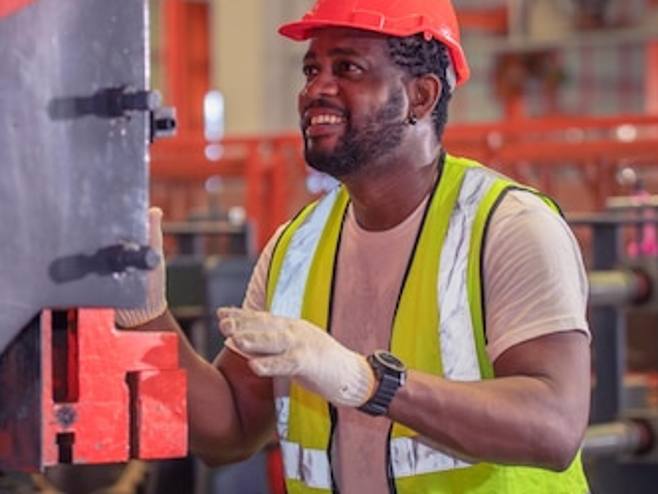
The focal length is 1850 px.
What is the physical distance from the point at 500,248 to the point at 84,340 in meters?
0.93

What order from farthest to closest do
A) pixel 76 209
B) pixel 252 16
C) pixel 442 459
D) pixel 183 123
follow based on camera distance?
pixel 183 123 → pixel 252 16 → pixel 442 459 → pixel 76 209

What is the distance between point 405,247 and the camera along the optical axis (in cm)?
271

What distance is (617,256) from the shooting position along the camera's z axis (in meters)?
5.89

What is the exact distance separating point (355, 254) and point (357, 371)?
19.5 inches

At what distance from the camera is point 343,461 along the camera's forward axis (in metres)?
2.68

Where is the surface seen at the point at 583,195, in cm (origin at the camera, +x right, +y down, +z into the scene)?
(201, -41, 1475)

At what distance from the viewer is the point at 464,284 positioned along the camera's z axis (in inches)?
102

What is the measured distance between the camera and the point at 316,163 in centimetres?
268

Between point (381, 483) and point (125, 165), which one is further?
point (381, 483)

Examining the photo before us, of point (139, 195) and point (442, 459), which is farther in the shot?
point (442, 459)

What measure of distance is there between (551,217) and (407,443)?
14.7 inches

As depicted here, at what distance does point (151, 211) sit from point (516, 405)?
1.78ft

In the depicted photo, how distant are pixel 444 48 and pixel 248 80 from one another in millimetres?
11595

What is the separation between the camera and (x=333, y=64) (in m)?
2.69

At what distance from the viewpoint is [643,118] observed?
33.5 ft

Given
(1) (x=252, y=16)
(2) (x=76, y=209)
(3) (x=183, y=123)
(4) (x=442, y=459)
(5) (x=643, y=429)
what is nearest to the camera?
(2) (x=76, y=209)

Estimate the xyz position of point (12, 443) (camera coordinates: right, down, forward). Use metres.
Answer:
(-0.30, 0.19, 1.77)

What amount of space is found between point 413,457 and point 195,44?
2463cm

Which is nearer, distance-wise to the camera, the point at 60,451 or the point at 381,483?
the point at 60,451

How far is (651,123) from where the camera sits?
1022cm

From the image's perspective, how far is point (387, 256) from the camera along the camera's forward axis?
2732 mm

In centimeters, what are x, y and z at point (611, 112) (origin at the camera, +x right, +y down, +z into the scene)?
(469, -224, 3095)
